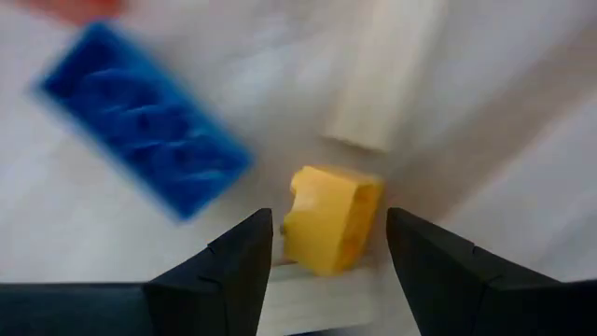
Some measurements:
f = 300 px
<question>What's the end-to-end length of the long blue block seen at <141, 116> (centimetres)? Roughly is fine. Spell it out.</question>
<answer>Six centimetres.</answer>
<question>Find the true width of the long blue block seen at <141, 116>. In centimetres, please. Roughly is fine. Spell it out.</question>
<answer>Three centimetres.</answer>
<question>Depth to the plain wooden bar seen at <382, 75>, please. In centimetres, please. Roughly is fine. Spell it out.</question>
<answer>Eleven centimetres.</answer>
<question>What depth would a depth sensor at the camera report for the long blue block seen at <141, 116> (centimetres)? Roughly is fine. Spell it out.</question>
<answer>Ten centimetres.</answer>
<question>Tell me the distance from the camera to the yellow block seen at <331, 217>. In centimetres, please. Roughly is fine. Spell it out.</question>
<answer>Ten centimetres.</answer>
